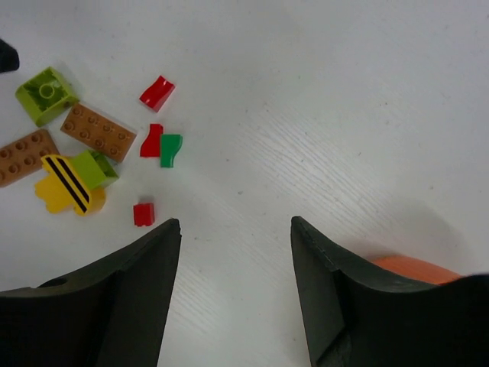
> fingertips—the green brick at (46, 95) distance? Reply in plain English.
The straight-line distance between the gripper tips and the green brick at (46, 95) is 24.1 centimeters.
